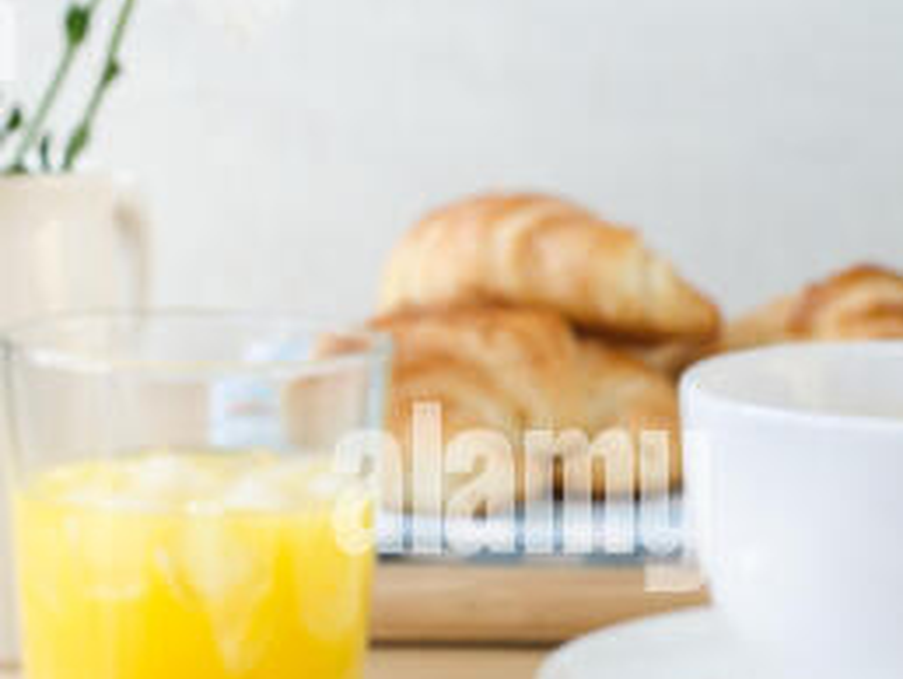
Q: Work out how far the wooden tray at (519, 600) is from the camera's viewpoint.
1. 1874 mm
2. 3561 mm
3. 519 mm
4. 986 mm
A: 4
